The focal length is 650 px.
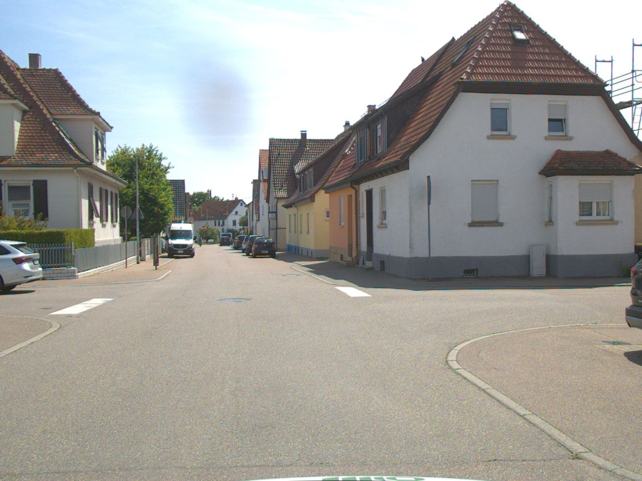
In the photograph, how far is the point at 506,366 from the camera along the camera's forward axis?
7.71 m

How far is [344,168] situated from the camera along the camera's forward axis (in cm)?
3336

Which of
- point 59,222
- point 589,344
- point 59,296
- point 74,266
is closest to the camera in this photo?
point 589,344

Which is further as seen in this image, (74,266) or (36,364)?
(74,266)

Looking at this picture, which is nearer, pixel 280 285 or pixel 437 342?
pixel 437 342

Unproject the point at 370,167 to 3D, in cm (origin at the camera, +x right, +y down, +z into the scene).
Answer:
(199, -278, 2587)

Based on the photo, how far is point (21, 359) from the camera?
26.8 feet

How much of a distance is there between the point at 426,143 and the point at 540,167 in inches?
164

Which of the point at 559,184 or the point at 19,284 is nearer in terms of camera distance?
the point at 19,284

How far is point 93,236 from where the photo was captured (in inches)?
1068

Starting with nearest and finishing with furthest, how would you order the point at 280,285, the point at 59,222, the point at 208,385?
the point at 208,385
the point at 280,285
the point at 59,222

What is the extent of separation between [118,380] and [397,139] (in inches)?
797

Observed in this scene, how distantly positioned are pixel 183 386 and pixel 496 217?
17066 millimetres

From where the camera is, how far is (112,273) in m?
27.7

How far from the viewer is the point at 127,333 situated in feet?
33.3

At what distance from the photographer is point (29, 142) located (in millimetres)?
28608

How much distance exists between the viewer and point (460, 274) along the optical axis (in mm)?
21559

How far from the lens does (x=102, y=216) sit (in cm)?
3308

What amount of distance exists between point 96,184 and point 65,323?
22.0 m

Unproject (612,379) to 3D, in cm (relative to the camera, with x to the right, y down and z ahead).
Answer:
(318, 144, 699)

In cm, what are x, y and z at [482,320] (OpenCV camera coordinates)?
(295, 139, 1180)

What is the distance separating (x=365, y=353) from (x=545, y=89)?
16.2 metres

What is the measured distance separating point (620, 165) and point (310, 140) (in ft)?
161
